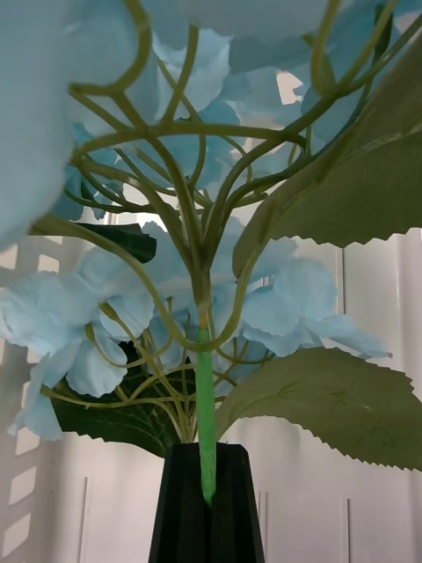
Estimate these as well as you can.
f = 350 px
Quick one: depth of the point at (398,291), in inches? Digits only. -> 8.5
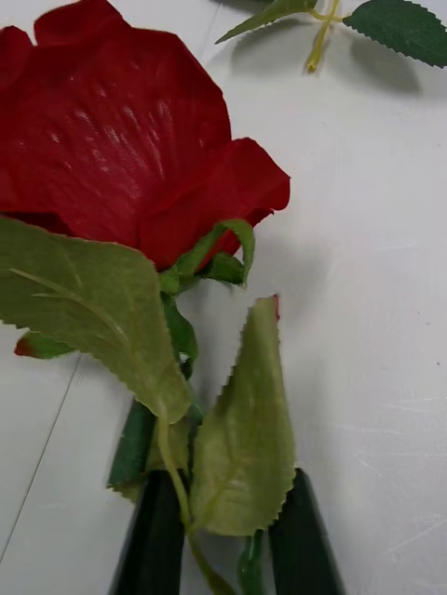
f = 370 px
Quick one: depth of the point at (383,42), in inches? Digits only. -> 5.2
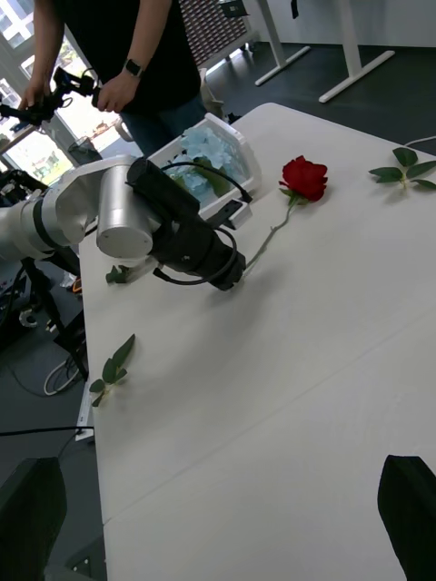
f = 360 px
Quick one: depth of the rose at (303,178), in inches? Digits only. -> 26.4
